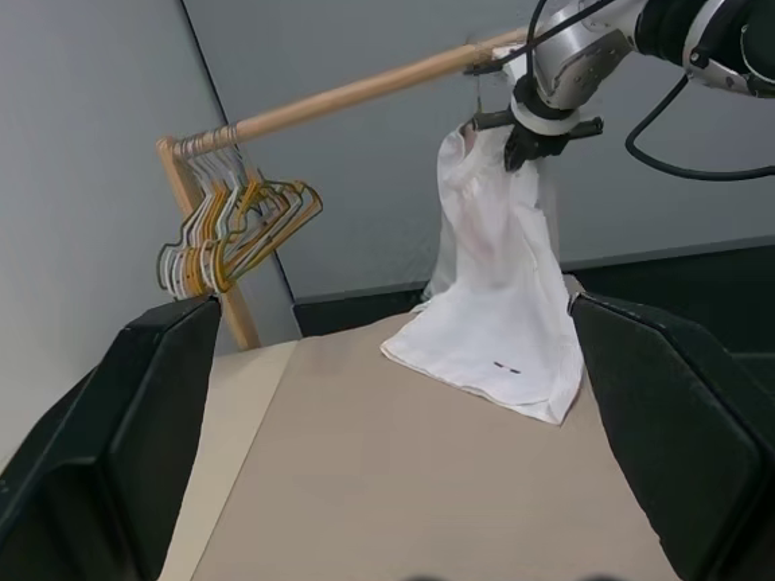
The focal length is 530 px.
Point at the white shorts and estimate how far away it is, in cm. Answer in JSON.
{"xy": [493, 308], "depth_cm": 64.2}
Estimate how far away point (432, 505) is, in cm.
40.1
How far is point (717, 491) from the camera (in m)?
0.07
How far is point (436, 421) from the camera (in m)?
0.50
